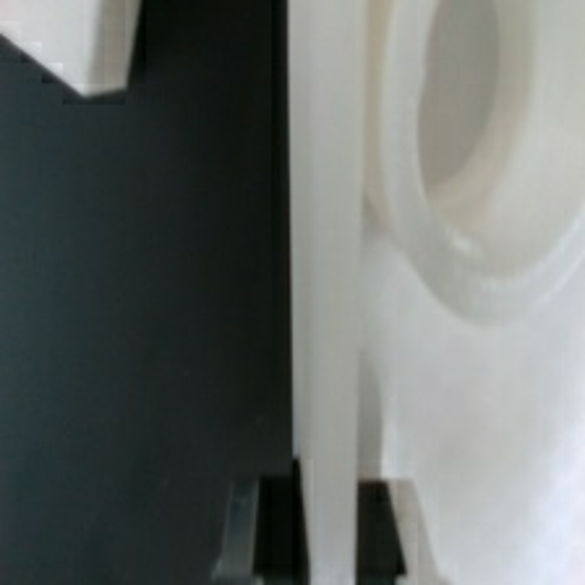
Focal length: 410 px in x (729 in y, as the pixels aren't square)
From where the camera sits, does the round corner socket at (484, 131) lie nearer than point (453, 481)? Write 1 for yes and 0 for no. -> 1
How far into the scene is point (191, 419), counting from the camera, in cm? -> 14.6 centimeters
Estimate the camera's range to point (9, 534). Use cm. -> 15.0 centimeters
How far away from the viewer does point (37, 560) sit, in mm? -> 152 millimeters
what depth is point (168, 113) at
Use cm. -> 12.8 centimeters
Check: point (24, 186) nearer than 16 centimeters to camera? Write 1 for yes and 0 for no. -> 1
